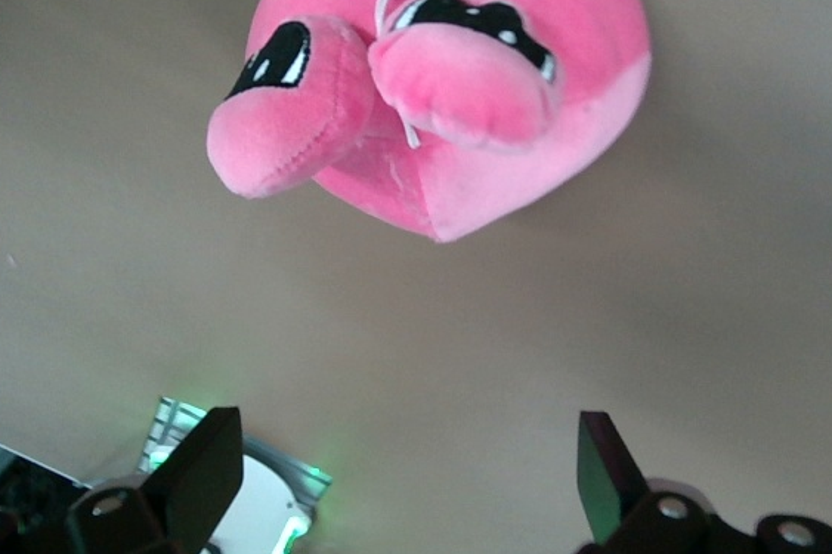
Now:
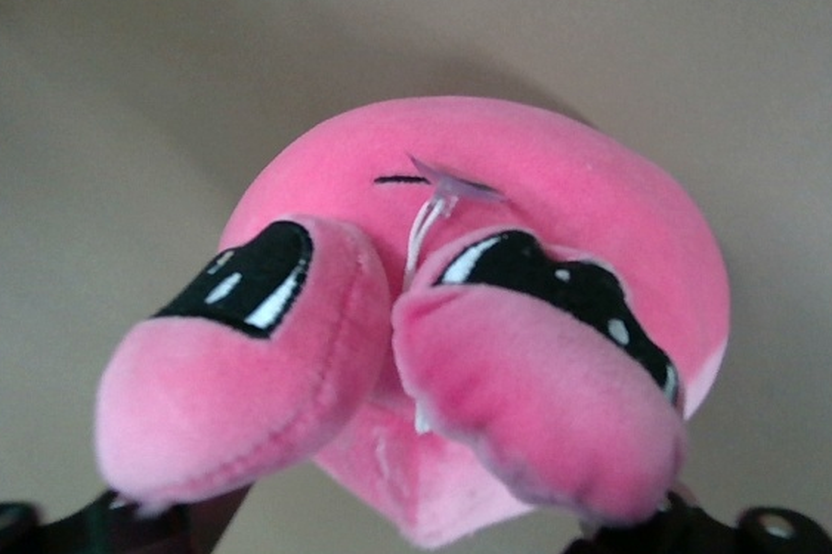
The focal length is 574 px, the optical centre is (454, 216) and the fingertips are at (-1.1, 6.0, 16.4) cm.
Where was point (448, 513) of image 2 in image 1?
[448, 203]
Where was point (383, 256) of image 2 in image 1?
[359, 31]
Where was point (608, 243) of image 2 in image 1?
out of view
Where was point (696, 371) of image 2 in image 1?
[611, 81]
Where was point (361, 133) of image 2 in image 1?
out of view
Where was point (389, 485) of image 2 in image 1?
[405, 194]
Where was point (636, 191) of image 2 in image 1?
out of view
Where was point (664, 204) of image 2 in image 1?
out of view
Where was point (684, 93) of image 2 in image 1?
out of view
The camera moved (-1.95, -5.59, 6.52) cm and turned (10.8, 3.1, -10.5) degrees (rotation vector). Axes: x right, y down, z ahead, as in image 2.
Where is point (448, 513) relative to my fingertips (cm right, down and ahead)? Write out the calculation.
Same point in image 1: (448, 203)
Lens distortion: small
With the camera's turn undone = (448, 203) rotated by (-10.8, -3.1, 10.5) degrees = (409, 308)
Disparity in y = 308 - 513 = -205 px
Pixels from centre = 308 - 216 = 92 px
Depth = (focal length * move down - pixels from centre * move ahead) / disparity = (574 * (-5.59) - 92 * 6.52) / (-205) = (-3208.66 - 599.84) / (-205) = -3808.5 / (-205) = 18.6 cm
Right of the camera = (x - centre x) * depth / focal length = (448 - 454) * 18.6 / 574 = -0.2 cm
Down from the camera = (y - centre y) * depth / focal length = (513 - 216) * 18.6 / 574 = 9.6 cm
From the fingertips = (right, down, depth) - fingertips = (-0.2, 9.6, 18.6) - (-1.1, 6.0, 16.4) = (0.9, 3.6, 2.2) cm
Between the fingers? no
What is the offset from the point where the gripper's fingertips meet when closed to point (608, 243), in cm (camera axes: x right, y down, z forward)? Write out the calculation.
Same point in image 1: out of view, so can't triangulate
Depth by eye: about 18.7 cm
Right of the camera = (x - centre x) * depth / focal length = (608 - 454) * 18.7 / 574 = 5.0 cm
Down from the camera = (y - centre y) * depth / focal length = (243 - 216) * 18.7 / 574 = 0.9 cm
From the fingertips = (right, down, depth) - fingertips = (5.0, 0.9, 18.7) - (-1.1, 6.0, 16.4) = (6.1, -5.1, 2.3) cm
Between the fingers? no
